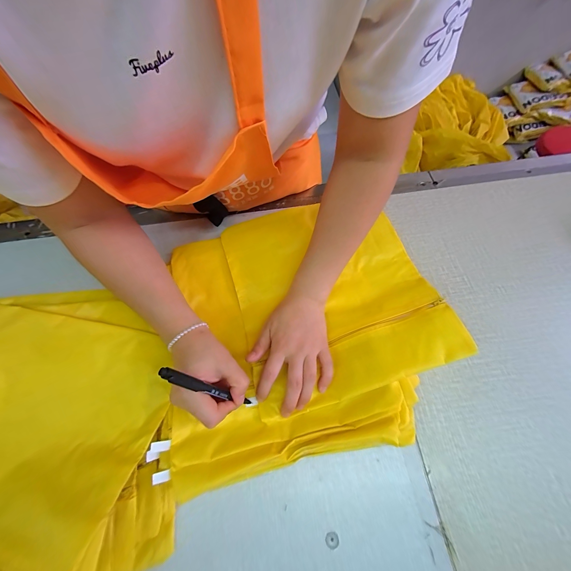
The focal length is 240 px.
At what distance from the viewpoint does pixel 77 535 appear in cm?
21.1

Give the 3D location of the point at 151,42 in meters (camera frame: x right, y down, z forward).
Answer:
(-0.078, -0.142, 0.142)

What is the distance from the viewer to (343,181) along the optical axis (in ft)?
0.952

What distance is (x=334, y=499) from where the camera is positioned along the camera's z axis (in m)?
0.273

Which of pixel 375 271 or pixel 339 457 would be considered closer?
pixel 339 457

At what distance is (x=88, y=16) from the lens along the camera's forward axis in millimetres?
129

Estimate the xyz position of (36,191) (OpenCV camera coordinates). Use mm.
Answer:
(-224, -85, 219)

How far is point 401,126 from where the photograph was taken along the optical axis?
0.791 feet

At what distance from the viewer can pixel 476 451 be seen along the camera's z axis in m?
0.285

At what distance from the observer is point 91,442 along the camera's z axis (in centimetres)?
27.2

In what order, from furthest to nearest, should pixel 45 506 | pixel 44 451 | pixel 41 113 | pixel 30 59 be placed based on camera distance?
pixel 44 451 > pixel 45 506 > pixel 41 113 > pixel 30 59

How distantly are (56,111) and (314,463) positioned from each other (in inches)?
15.74

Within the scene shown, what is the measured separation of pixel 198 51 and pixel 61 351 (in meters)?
0.365

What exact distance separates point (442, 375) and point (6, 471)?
20.53 inches

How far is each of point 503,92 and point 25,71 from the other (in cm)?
222.9

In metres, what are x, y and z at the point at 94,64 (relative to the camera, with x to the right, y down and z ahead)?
(-0.114, -0.132, 0.145)

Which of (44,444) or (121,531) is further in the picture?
(44,444)

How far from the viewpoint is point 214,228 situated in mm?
433

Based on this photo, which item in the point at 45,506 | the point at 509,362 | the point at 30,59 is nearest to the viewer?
the point at 30,59

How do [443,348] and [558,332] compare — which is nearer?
[443,348]

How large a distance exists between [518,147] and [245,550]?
230.2 cm

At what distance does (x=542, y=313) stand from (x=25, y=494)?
2.146 feet

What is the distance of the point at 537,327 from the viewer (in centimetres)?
33.8
